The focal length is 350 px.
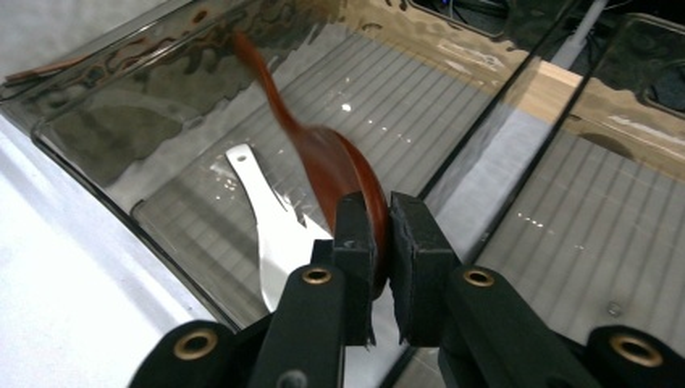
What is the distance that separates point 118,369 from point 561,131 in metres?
0.302

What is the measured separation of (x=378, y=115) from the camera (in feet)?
0.836

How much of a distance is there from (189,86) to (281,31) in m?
0.078

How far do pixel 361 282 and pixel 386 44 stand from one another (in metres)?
0.272

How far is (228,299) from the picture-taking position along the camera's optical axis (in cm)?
18.6

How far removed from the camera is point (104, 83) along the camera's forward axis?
18.6 cm

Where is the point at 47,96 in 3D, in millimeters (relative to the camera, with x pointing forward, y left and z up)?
(172, 145, 48)

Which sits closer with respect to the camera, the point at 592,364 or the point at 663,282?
the point at 592,364

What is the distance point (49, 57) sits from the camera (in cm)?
28.9

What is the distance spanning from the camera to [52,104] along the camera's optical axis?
6.88 inches

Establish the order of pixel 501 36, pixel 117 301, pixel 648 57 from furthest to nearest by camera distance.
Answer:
pixel 501 36, pixel 648 57, pixel 117 301

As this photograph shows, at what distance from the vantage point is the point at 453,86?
0.271 m

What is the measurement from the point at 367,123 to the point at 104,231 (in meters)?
0.181

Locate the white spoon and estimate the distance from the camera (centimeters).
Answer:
[270,222], 19.4 centimeters

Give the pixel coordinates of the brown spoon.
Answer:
(323, 162)

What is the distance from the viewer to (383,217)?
94 mm

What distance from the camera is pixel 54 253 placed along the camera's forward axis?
0.663 feet

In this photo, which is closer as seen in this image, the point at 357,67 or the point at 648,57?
the point at 648,57

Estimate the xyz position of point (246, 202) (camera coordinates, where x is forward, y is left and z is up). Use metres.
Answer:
(0.217, 0.059, -0.006)
